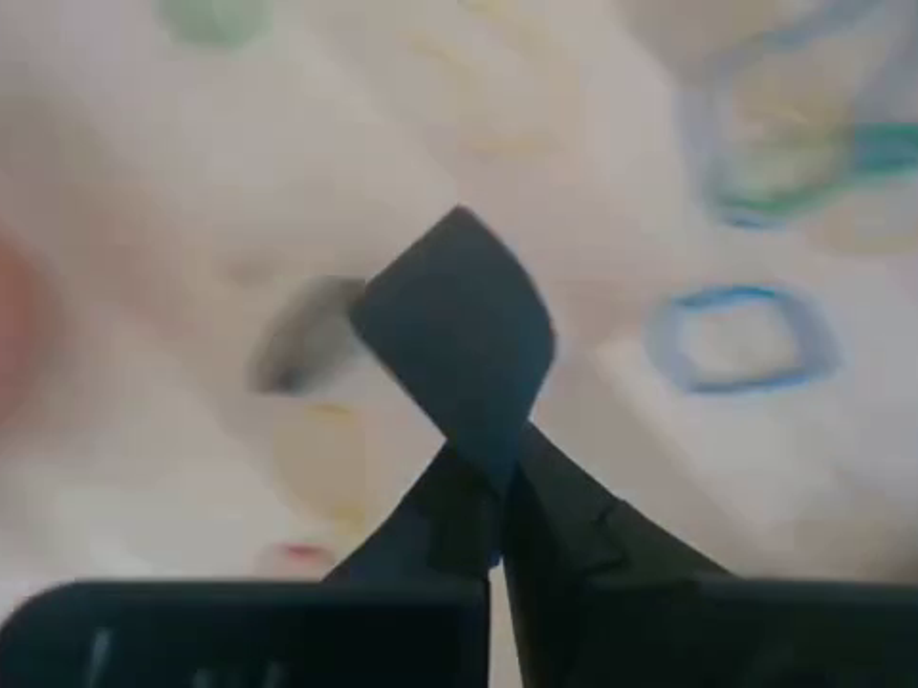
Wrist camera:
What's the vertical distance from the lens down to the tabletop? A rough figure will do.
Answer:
~258 millimetres
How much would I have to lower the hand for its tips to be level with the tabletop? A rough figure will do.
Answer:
~152 millimetres
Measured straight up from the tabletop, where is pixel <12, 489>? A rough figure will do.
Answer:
~0 millimetres
